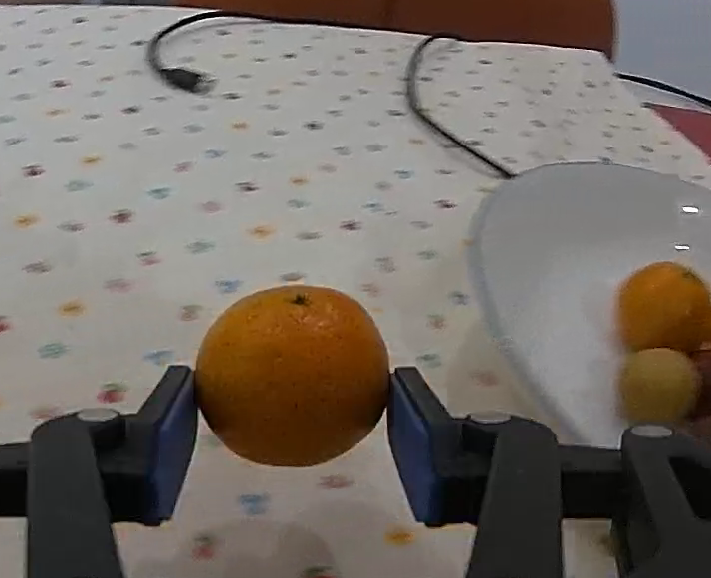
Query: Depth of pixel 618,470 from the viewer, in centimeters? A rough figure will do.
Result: Its depth is about 10 cm.
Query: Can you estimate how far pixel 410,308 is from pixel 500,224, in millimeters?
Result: It comes to 44 mm.
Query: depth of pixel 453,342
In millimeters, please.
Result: I'd say 259 mm.
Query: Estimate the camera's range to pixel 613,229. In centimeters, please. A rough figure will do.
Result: Estimated at 30 cm.
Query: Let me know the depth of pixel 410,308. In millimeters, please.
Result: Maybe 267 mm.
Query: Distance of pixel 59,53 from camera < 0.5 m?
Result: Yes
